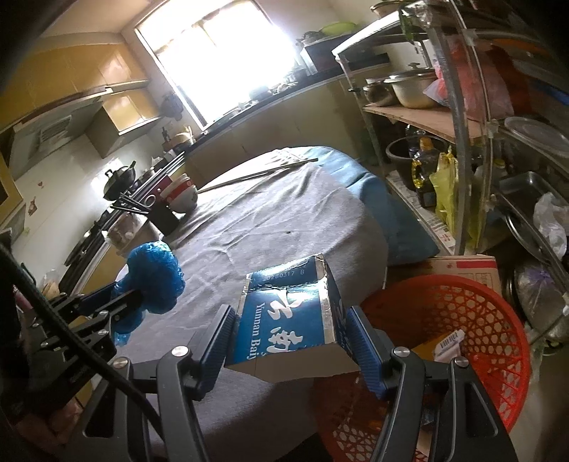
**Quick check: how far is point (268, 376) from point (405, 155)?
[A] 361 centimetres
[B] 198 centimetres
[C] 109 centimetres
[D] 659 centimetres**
C

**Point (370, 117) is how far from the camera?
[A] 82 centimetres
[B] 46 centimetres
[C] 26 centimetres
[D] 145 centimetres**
A

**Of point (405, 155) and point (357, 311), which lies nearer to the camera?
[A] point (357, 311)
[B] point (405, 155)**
A

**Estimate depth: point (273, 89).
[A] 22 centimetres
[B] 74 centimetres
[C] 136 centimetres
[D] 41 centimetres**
C

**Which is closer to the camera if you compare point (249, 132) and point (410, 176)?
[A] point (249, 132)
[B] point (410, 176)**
B

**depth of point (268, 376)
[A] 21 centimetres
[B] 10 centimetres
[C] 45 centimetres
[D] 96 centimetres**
B

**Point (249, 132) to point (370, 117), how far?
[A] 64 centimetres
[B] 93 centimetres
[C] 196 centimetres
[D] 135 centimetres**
B

